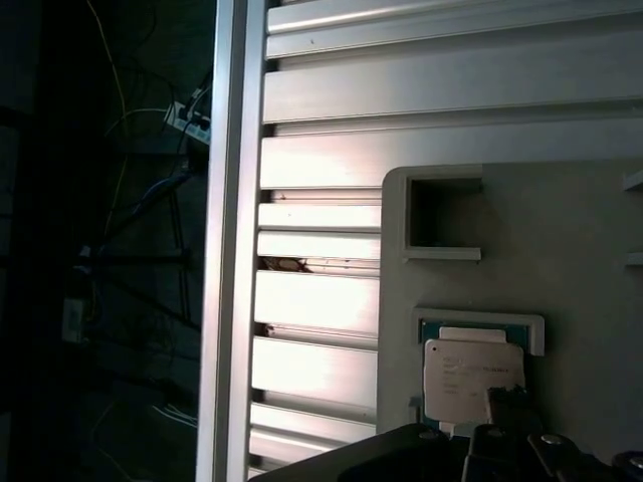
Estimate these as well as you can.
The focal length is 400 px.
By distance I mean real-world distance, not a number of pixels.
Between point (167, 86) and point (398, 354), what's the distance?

121.2cm

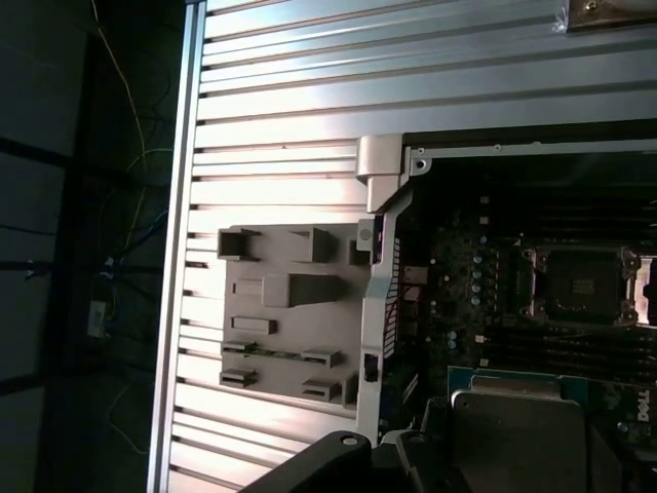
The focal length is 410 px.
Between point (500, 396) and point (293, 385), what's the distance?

30.1cm

